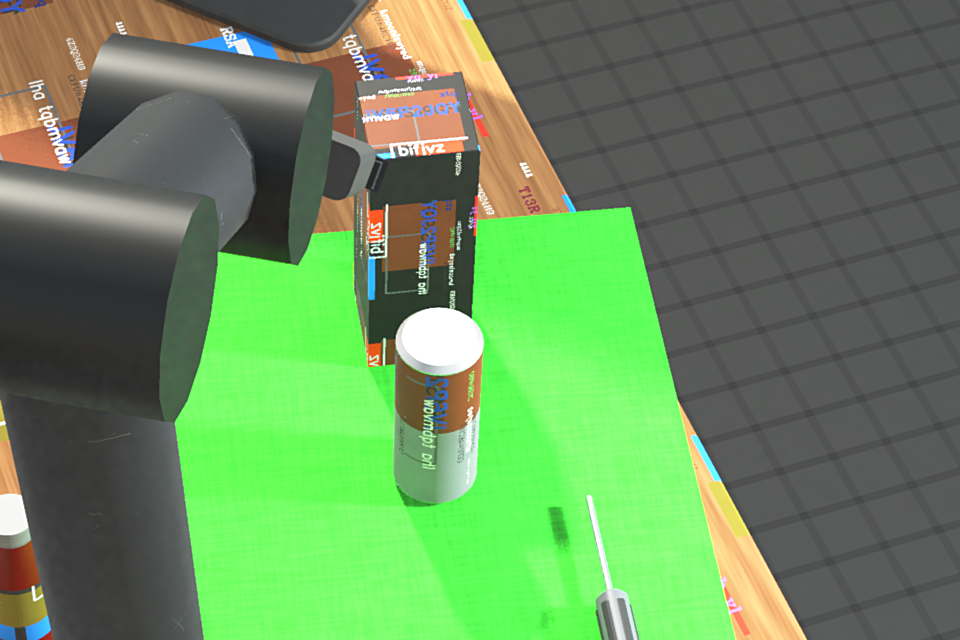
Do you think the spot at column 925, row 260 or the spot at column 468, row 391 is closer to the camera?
The spot at column 468, row 391
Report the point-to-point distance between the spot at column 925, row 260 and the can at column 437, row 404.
1.49 meters
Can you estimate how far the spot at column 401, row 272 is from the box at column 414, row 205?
0.06 meters
